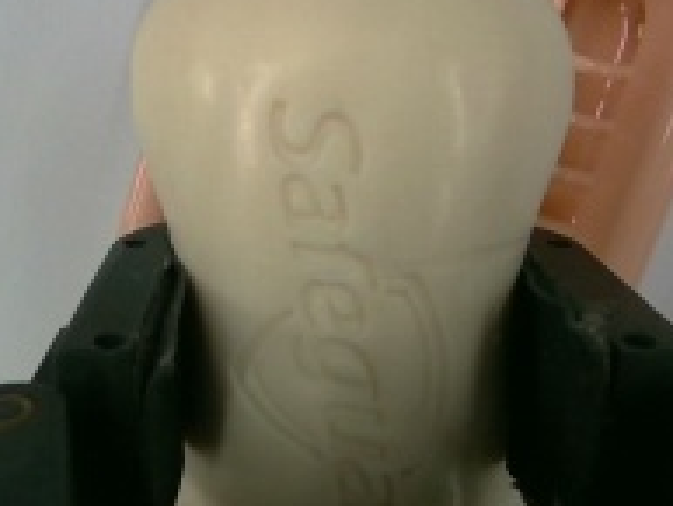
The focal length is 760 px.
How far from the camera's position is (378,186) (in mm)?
78

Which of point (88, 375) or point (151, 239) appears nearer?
point (88, 375)

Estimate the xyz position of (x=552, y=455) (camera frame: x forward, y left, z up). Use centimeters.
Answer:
(8.3, -2.3, -2.2)

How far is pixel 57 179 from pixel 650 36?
4.88 inches

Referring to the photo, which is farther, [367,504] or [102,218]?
[102,218]

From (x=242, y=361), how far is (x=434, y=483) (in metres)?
0.025

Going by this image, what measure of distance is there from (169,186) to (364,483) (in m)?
0.040

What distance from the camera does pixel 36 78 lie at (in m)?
0.164

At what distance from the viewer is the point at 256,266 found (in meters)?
0.081

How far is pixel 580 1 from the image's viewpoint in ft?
0.469

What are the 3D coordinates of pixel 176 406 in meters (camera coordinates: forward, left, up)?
(0.083, 0.018, -0.017)

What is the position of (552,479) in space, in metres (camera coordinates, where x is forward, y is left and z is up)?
(0.083, -0.023, -0.024)

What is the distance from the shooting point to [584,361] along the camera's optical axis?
77 millimetres

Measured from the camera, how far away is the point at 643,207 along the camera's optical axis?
0.442 ft

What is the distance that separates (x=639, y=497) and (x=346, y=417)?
30 mm

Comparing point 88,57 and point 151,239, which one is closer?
point 151,239

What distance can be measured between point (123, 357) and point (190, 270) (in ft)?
0.060

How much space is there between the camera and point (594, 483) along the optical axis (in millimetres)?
76

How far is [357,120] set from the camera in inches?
3.00

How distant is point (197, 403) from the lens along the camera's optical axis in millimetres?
91

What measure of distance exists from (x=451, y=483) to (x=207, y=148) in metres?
0.046

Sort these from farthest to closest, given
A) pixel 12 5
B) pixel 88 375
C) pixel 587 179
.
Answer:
pixel 12 5
pixel 587 179
pixel 88 375

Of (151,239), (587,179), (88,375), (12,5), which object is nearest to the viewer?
(88,375)
